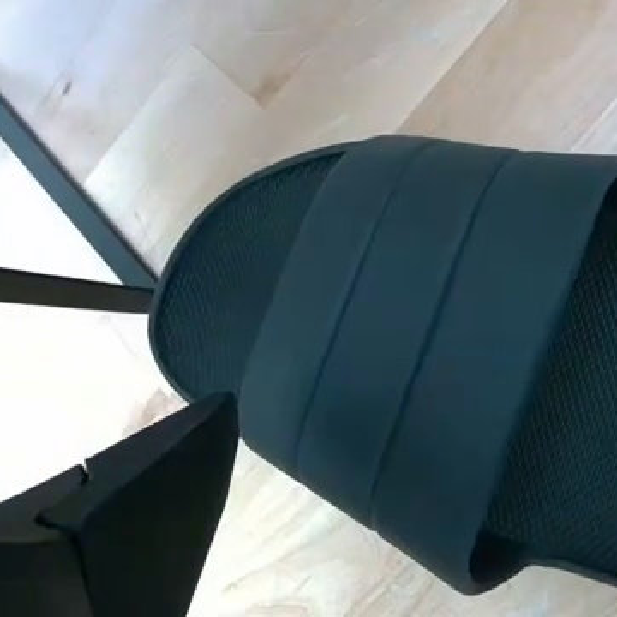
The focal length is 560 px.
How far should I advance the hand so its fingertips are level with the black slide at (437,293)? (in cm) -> 0.7 cm
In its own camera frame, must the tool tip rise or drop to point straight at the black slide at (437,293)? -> Up
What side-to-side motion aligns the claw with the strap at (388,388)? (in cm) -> Left 1.0 cm
